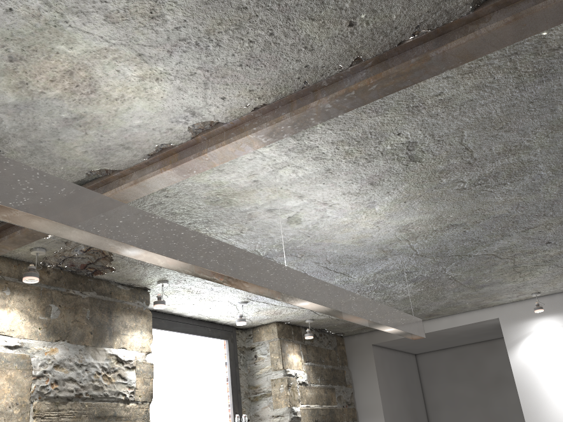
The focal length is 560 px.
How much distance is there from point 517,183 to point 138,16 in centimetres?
197

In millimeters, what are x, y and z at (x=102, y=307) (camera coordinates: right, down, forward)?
(-1050, 565, 3284)

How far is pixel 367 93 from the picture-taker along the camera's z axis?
1.69 metres

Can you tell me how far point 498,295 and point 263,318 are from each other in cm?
204

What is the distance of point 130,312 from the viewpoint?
3.46 m

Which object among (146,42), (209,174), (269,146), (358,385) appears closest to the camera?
(146,42)

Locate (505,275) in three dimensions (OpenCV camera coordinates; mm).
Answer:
(1702, 495, 4331)

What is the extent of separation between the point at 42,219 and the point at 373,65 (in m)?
1.03

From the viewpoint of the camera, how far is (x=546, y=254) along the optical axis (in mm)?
3907

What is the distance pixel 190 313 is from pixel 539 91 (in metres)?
3.13

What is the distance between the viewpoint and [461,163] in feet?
7.95

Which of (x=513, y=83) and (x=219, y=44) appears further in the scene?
(x=513, y=83)

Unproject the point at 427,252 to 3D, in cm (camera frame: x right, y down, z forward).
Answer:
(91, 26, 355)

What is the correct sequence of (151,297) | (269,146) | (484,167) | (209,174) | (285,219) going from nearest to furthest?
(269,146)
(209,174)
(484,167)
(285,219)
(151,297)

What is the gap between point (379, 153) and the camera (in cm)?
225

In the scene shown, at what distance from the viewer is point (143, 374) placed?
3.38m

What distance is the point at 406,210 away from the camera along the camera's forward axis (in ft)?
9.36

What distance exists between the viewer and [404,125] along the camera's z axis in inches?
81.6

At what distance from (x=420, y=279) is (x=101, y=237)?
319cm

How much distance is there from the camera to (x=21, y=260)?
2.90 metres

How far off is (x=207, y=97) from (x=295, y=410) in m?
3.61

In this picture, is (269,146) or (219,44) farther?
(269,146)

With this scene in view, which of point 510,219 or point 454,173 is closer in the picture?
point 454,173
